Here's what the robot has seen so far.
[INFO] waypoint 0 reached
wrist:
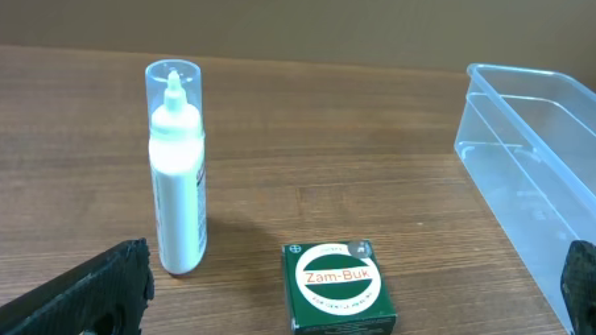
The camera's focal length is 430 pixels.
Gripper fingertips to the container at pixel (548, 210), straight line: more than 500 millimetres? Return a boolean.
False
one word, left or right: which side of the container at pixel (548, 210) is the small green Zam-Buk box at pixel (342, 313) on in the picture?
left
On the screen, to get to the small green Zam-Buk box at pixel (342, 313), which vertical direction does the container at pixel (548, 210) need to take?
down
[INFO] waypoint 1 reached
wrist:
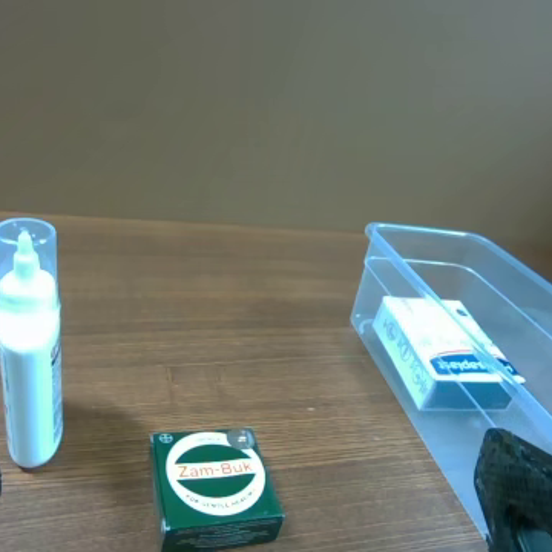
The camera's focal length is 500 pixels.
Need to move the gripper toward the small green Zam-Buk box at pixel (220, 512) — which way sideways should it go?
left
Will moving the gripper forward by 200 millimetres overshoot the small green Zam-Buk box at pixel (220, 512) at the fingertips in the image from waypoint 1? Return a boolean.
True
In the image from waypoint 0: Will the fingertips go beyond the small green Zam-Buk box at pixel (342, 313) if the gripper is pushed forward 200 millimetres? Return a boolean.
True
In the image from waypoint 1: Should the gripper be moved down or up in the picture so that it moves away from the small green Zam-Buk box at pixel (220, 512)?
up
